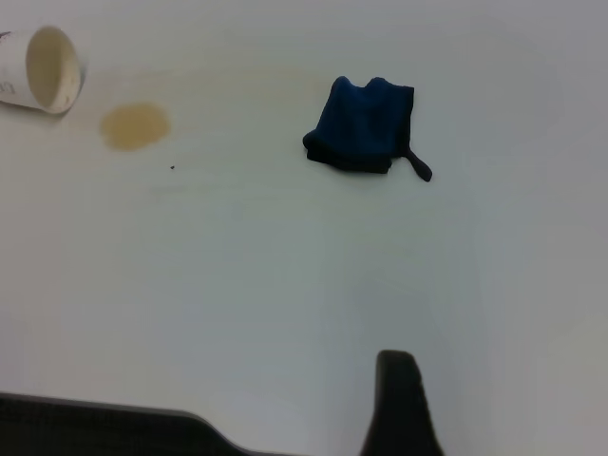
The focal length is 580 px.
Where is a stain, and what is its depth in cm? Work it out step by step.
Pixel: (136, 125)
Endpoints: (104, 138), (165, 113)
Apparent size = √((165 - 104)² + (138 - 113)²) = 66 px
Real size ≈ 7.0 cm
Depth = focal length · real size / apparent size = 580 · 7.0 / 66 = 61.5 cm
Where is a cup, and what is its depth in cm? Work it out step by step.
Pixel: (39, 61)
Endpoints: (40, 28), (40, 108)
Apparent size = 108 - 28 = 80 px
Real size ≈ 8.0 cm
Depth = focal length · real size / apparent size = 580 · 8.0 / 80 = 58.0 cm
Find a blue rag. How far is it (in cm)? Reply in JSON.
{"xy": [362, 132], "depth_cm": 60.3}
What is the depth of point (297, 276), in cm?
52.8
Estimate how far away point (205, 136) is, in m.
0.62
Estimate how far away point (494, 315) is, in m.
0.51
